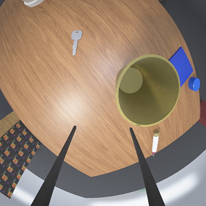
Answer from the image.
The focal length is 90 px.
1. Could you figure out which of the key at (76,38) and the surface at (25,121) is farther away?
the surface at (25,121)
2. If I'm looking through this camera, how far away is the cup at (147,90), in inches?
about 6.4 in
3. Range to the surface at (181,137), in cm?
about 135.5 cm
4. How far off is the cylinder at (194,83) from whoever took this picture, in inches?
about 6.2 in
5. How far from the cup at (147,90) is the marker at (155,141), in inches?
about 6.7 in
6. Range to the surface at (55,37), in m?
about 0.149 m
